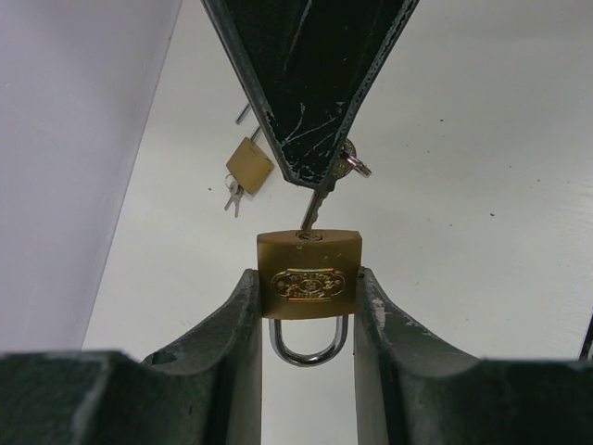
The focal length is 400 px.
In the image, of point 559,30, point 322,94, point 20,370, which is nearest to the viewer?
point 20,370

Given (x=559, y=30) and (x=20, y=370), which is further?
(x=559, y=30)

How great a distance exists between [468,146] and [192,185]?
40.7 cm

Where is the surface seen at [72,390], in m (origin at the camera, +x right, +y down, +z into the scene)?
(-0.018, 0.013, 0.032)

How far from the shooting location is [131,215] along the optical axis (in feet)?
2.341

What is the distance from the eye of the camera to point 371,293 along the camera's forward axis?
0.369ft

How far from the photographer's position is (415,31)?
435 millimetres

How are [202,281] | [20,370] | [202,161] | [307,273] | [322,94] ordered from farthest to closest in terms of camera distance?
[202,161] > [202,281] > [307,273] > [322,94] > [20,370]

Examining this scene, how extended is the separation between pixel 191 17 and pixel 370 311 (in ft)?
2.417

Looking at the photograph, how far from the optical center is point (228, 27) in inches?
3.90

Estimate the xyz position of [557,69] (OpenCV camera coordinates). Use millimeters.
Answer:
(234, -137, 344)

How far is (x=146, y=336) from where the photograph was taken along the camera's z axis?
63.2 cm

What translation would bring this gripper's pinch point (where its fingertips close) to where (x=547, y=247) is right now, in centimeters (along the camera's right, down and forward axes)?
(20.7, 0.3, 17.9)

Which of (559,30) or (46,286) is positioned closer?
(559,30)

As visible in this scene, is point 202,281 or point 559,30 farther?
point 202,281

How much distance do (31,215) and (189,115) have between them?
0.297 metres

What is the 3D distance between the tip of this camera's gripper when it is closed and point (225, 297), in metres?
0.416

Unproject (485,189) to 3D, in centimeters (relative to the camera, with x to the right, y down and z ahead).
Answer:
(17.7, -3.1, 36.6)

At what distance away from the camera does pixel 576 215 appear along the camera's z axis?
319mm

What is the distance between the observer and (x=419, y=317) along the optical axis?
38.4 centimetres

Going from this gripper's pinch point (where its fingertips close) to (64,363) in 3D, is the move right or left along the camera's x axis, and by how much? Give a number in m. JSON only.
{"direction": "left", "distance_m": 0.025}

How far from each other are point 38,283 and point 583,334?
0.759 metres

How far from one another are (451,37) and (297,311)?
38.5cm

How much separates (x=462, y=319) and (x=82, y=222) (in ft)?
2.101

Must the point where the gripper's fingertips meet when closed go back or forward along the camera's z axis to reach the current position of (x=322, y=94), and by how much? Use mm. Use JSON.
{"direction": "back", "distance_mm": 38}

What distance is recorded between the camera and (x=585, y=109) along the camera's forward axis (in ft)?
1.071

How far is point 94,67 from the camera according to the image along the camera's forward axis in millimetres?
671
